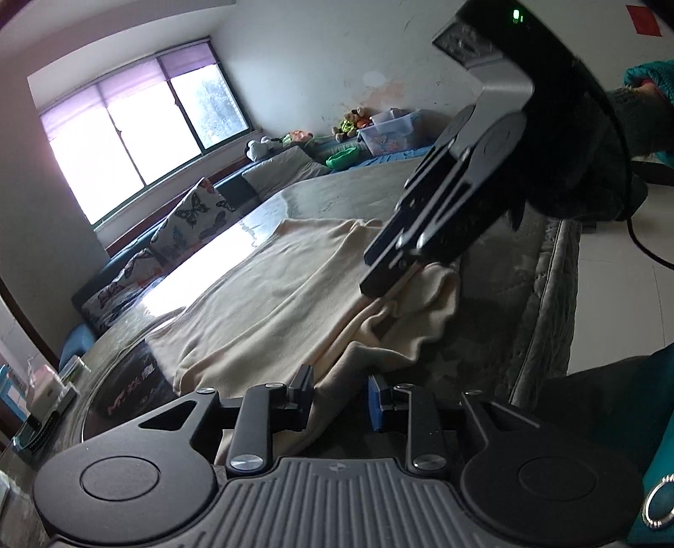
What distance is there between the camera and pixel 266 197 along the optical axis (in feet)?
7.268

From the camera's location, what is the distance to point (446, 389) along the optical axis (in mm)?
152

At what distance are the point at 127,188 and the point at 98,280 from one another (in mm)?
1202

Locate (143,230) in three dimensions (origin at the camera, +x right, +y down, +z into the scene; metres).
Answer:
(-1.491, -0.508, 2.015)

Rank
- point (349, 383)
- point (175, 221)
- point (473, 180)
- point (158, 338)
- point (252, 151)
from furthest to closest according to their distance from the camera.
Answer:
point (252, 151) → point (175, 221) → point (158, 338) → point (349, 383) → point (473, 180)

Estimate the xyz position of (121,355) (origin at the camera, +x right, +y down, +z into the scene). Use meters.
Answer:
(-0.333, 0.089, 0.389)

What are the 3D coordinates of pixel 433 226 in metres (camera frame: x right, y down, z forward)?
(0.046, -0.034, 0.146)

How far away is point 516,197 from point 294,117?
120.86 inches

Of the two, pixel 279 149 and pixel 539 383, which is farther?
pixel 279 149

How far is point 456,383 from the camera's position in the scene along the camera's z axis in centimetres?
15.2

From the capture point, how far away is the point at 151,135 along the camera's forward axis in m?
2.315

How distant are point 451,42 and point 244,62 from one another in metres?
3.362

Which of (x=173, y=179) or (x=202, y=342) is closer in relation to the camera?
(x=202, y=342)

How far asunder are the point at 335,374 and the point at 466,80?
217.3cm

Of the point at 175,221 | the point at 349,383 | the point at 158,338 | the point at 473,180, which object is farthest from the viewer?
the point at 175,221

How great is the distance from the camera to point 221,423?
9.2cm

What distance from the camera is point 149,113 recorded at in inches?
87.62

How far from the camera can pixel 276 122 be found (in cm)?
280.4

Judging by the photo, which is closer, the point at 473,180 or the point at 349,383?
the point at 473,180

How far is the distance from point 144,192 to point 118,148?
574 mm

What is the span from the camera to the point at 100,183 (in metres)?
2.062

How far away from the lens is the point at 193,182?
256.5 cm

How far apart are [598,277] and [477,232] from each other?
1316mm
